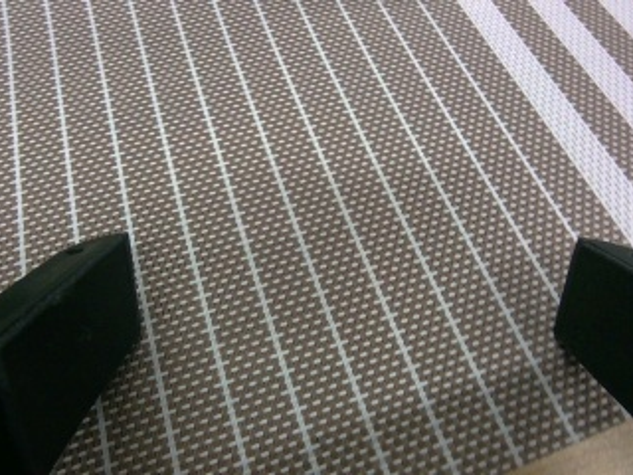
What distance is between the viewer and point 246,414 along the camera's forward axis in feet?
0.29

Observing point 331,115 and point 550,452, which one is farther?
point 331,115

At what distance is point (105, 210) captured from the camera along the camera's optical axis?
10.6cm

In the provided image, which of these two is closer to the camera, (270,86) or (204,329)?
(204,329)

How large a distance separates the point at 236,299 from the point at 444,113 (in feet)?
0.25

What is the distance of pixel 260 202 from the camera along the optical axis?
10.8cm

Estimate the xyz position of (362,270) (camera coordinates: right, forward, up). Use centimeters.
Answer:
(1.1, 10.2, -0.8)

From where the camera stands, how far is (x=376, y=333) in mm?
96

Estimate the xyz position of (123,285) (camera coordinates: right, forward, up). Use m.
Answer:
(-0.036, 0.079, -0.009)

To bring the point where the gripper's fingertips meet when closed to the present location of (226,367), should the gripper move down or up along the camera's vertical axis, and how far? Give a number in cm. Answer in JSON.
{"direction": "down", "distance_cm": 2.0}

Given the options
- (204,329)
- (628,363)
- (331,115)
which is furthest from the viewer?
(331,115)

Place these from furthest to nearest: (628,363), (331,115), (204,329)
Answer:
(331,115) → (204,329) → (628,363)

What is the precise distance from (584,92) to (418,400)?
0.10 meters

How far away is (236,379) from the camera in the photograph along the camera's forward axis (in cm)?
9.1

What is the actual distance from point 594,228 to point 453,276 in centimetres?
3.9

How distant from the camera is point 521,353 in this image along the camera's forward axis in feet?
0.31

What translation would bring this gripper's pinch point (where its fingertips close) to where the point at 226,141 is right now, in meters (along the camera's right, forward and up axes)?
(-0.031, 0.002, 0.033)

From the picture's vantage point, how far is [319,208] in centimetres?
10.8

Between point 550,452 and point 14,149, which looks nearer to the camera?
point 550,452

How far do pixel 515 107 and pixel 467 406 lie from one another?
8.3 centimetres

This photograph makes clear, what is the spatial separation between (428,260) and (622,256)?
0.04 meters

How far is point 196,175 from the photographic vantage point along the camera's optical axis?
111 mm

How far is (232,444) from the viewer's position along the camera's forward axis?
3.38 inches

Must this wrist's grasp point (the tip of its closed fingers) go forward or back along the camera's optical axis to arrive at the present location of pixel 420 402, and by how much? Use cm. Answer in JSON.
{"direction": "back", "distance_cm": 2.4}

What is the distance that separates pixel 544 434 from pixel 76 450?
0.10m

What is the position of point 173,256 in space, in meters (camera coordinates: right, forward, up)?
(-0.034, 0.101, -0.004)

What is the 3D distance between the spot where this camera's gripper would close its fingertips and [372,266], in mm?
13
